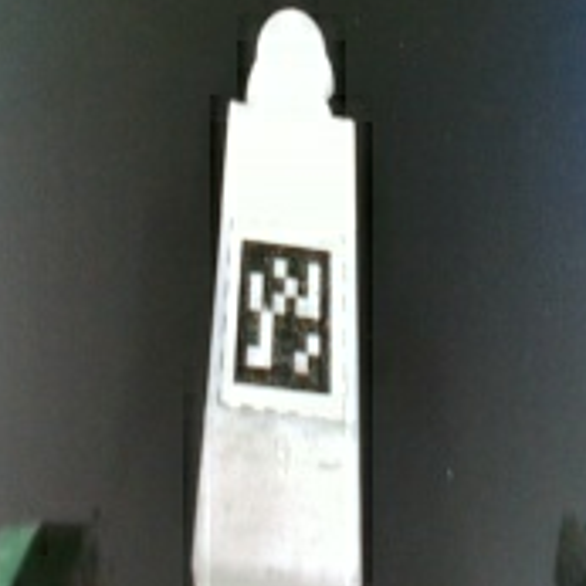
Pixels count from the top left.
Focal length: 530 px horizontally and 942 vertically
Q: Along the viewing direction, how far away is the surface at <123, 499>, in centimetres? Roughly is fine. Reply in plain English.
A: The surface at <123, 499> lies at roughly 13 cm from the camera.
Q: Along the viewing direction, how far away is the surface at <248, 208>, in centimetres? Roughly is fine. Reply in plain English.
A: The surface at <248, 208> lies at roughly 12 cm from the camera.
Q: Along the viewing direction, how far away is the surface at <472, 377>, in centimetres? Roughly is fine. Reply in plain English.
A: The surface at <472, 377> lies at roughly 14 cm from the camera.
